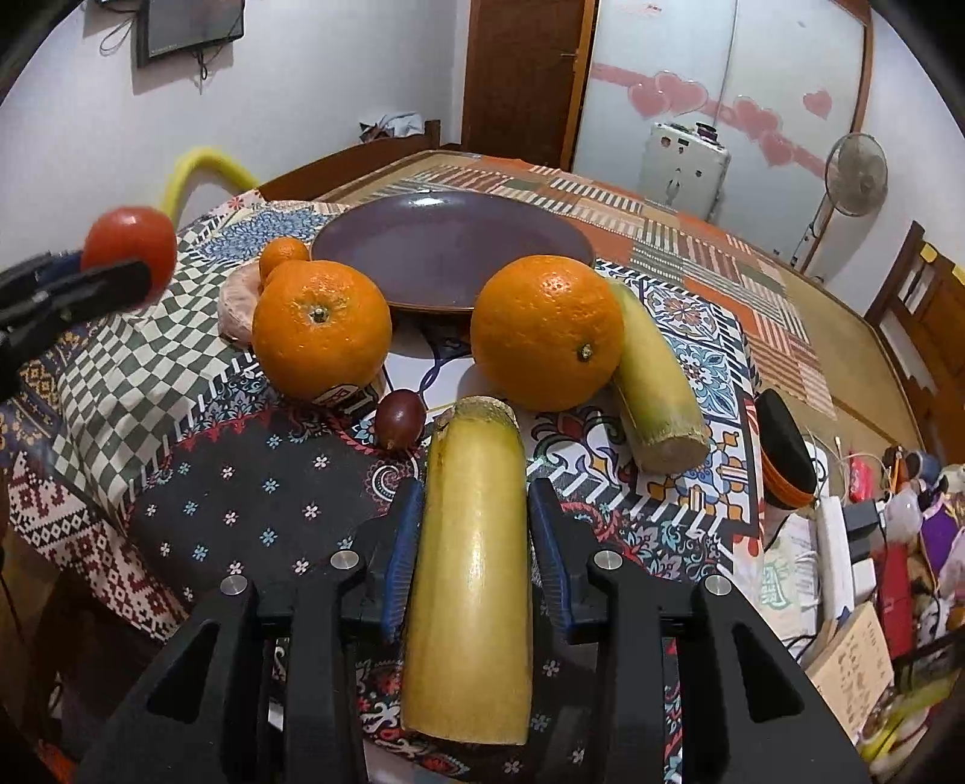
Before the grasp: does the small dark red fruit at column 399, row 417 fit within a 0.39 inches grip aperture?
No.
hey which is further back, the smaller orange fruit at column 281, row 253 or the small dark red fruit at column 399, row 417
The smaller orange fruit.
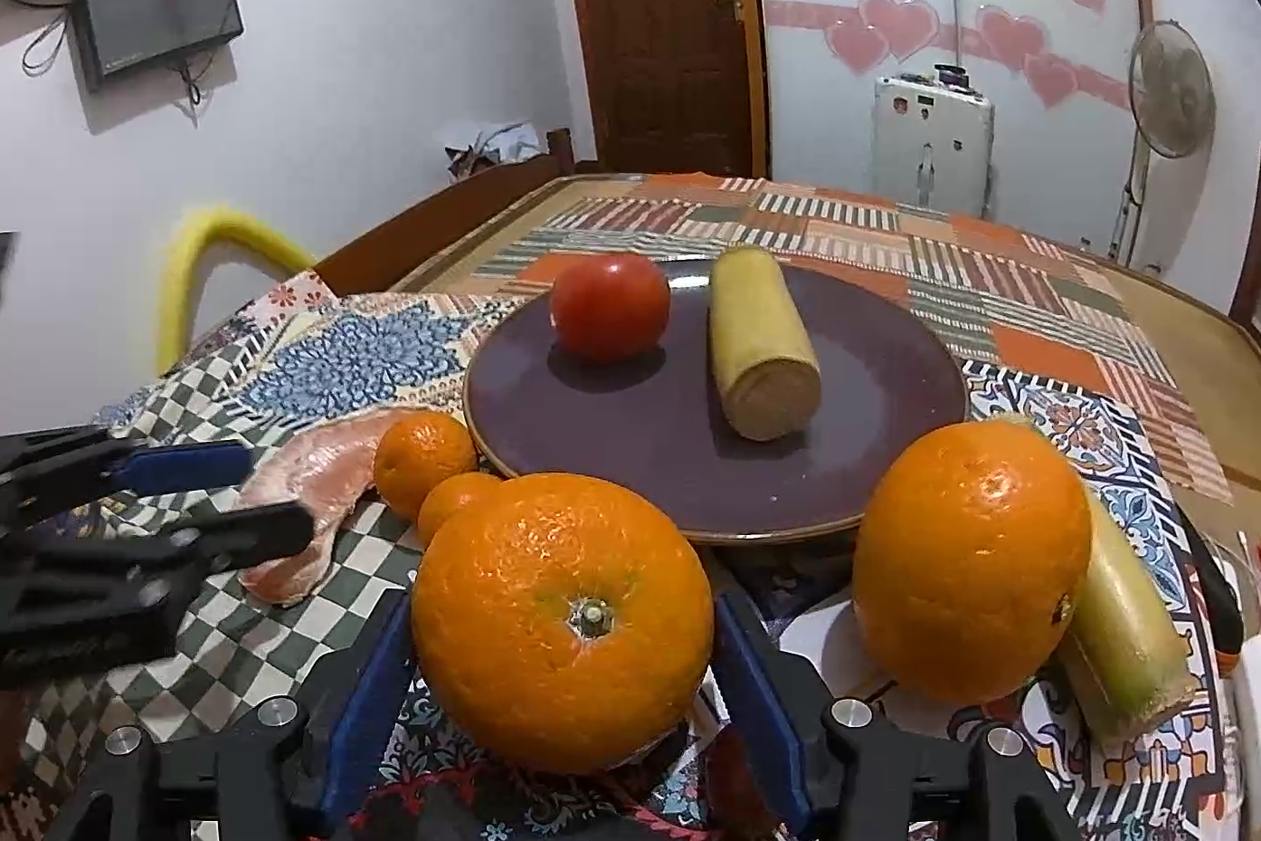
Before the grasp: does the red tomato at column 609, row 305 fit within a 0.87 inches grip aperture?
No.
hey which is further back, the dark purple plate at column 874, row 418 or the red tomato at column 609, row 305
The red tomato.
